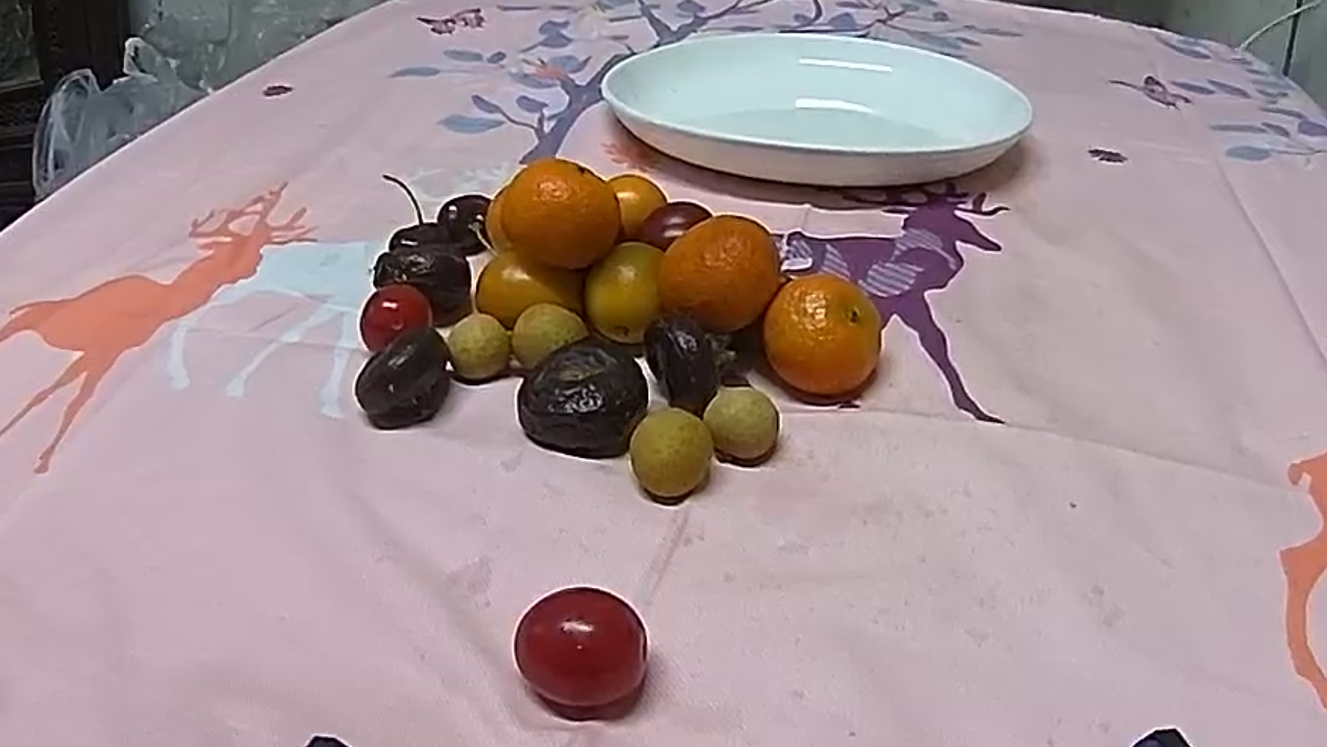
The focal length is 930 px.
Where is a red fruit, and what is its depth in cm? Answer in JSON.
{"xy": [581, 641], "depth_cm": 21.3}
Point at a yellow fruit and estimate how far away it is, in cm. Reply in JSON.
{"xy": [505, 286], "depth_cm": 33.7}
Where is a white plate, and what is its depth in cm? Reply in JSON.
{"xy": [816, 109], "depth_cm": 56.6}
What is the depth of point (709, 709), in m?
0.223
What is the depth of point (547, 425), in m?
0.294
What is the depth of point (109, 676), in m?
0.210
